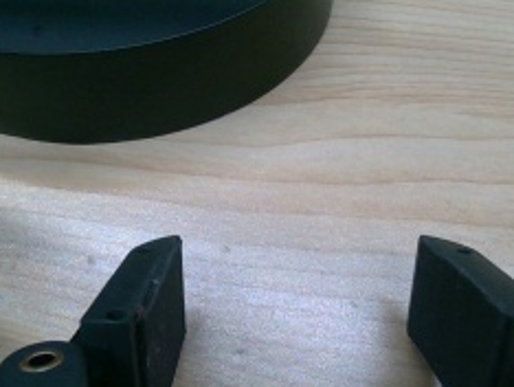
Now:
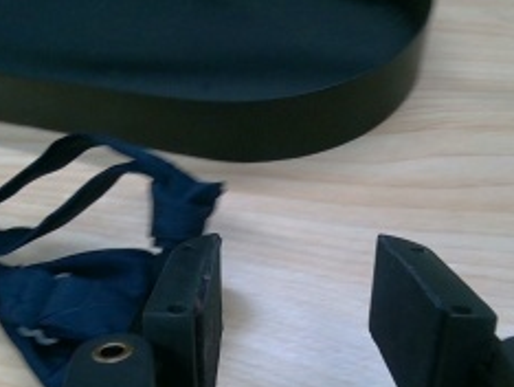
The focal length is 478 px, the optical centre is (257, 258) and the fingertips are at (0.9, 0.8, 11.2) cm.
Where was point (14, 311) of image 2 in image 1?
out of view
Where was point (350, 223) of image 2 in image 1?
[217, 236]
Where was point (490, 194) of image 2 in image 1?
[410, 193]
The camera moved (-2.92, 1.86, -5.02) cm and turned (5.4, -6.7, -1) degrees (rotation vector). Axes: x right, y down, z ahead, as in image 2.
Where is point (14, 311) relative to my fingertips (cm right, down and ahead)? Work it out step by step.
Same point in image 1: out of view, so can't triangulate
Estimated depth: about 14.5 cm
Right of the camera = (x - centre x) * depth / focal length = (14 - 257) * 14.5 / 478 = -7.4 cm
Down from the camera = (y - centre y) * depth / focal length = (311 - 258) * 14.5 / 478 = 1.6 cm
Offset = (right, down, depth) - fingertips = (-7.4, 1.6, 14.5) - (0.9, 0.8, 11.2) = (-8.3, 0.8, 3.3) cm
Between the fingers? no
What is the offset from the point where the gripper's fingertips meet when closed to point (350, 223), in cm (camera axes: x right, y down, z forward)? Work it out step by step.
Same point in image 1: (217, 236)
Lens distortion: small
Without the rotation = (217, 236) rotated by (-5.4, 6.7, 1) degrees = (273, 281)
Disparity in x = 273 - 350 = -77 px
Pixels from centre = 273 - 257 = 16 px
Depth = (focal length * move right - pixels from centre * move ahead) / disparity = (478 * (-2.92) - 16 * (-5.02)) / (-77) = (-1395.76 - (-80.32)) / (-77) = -1315.44 / (-77) = 17.1 cm
Right of the camera = (x - centre x) * depth / focal length = (350 - 257) * 17.1 / 478 = 3.3 cm
Down from the camera = (y - centre y) * depth / focal length = (223 - 258) * 17.1 / 478 = -1.3 cm
Offset = (right, down, depth) - fingertips = (3.3, -1.3, 17.1) - (0.9, 0.8, 11.2) = (2.4, -2.1, 5.9) cm
Between the fingers? no
